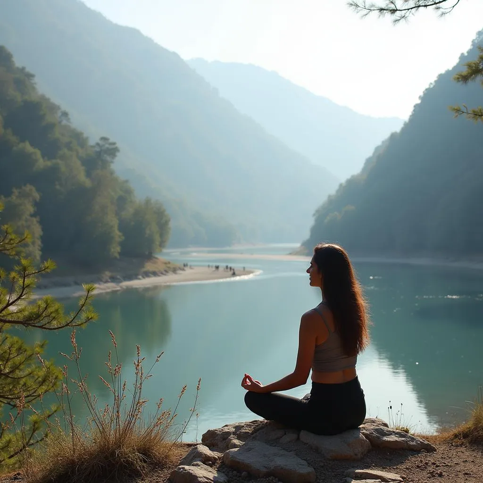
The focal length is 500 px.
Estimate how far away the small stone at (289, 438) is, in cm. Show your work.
Edges: (279, 440), (298, 435)
Physical span ~ 13.6 cm
Span in pixels = sqrt((298 - 279)**2 + (440 - 435)**2) = 20 px
Distance = focal length * physical span / span in pixels = 500 * 13.6 / 20 = 340.0 cm
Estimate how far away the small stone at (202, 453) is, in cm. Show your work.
Edges: (181, 459), (221, 457)
Physical span ~ 27.3 cm
Span in pixels = sqrt((221 - 181)**2 + (459 - 457)**2) = 40 px
Distance = focal length * physical span / span in pixels = 500 * 27.3 / 40 = 341.2 cm
